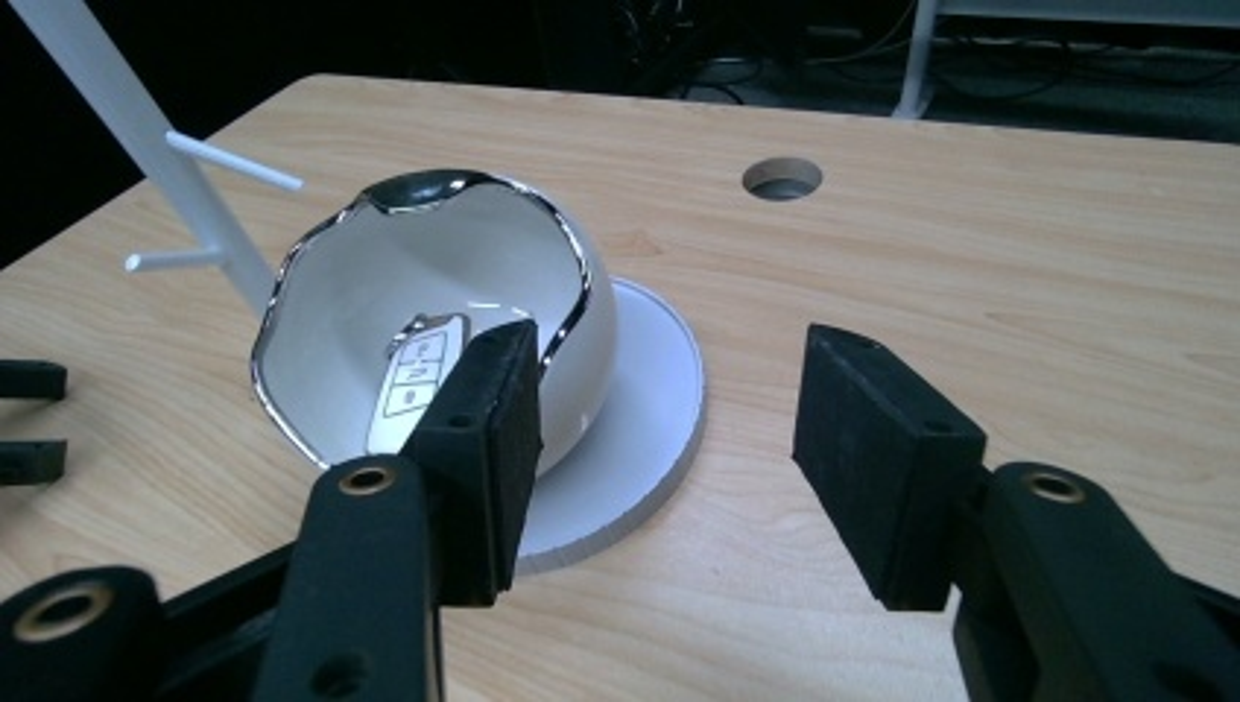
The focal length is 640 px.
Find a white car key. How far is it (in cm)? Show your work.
Pixel: (428, 349)
Edges: (366, 446), (447, 317)
Size in pixels = √((447 - 366)² + (446 - 317)²) = 152 px
True size ≈ 6.2 cm
Depth = focal length · true size / size in pixels = 640 · 6.2 / 152 = 26.1 cm
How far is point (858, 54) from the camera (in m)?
1.693
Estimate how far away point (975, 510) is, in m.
0.073
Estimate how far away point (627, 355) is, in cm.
30.4
